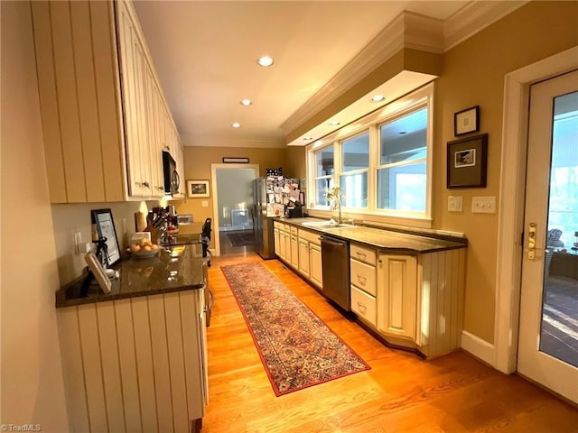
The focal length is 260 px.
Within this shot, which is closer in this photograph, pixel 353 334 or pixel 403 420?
pixel 403 420

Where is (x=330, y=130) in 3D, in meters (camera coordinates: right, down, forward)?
(0.64, -1.32, 3.94)

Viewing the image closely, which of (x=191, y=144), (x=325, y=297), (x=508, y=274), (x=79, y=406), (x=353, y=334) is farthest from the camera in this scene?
(x=191, y=144)

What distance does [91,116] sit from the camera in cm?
121

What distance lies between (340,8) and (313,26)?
0.25 meters

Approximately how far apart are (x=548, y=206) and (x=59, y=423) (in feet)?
9.55

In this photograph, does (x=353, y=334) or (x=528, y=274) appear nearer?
(x=528, y=274)

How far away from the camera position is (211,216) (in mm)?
5816

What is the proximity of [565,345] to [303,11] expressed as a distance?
2817 millimetres

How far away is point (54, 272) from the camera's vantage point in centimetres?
122

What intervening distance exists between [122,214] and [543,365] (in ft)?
11.2

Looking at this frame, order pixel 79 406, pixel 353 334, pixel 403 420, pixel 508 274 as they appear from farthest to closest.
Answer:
pixel 353 334 > pixel 508 274 > pixel 403 420 > pixel 79 406

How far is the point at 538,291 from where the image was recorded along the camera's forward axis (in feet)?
5.64

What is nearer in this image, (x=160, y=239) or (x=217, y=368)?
(x=217, y=368)

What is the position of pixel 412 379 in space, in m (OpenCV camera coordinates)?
(0.88, 1.17, 1.84)

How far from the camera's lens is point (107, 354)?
127cm

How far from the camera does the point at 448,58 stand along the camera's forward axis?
2.15 metres

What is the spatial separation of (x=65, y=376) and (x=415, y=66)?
302 cm

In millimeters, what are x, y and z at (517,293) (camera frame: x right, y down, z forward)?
(1610, 545, 1817)

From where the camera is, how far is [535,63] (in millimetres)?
1595

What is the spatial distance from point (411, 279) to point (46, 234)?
227 centimetres

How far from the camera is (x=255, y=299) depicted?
10.9ft

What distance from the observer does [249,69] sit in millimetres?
2695
